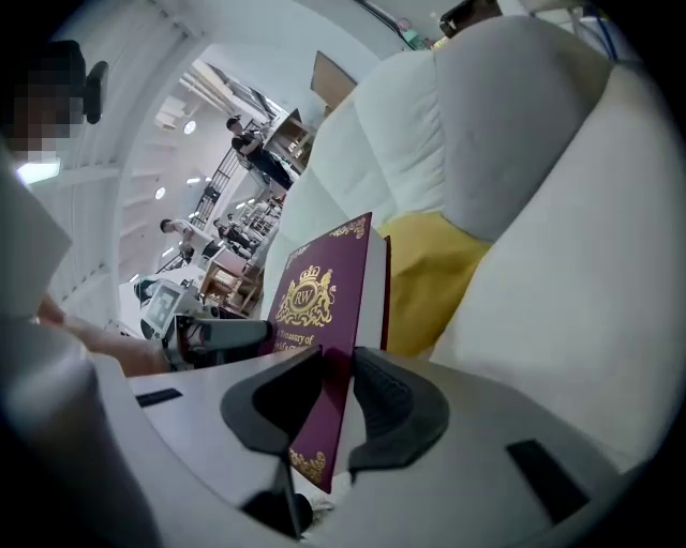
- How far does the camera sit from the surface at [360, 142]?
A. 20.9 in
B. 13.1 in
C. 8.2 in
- B
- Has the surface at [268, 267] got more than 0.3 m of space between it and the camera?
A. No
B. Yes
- B
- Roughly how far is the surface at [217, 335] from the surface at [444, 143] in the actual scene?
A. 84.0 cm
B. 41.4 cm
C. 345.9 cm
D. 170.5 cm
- B
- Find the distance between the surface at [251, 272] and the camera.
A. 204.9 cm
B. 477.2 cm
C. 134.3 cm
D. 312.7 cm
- A
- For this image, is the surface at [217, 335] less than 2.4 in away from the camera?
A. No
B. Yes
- A
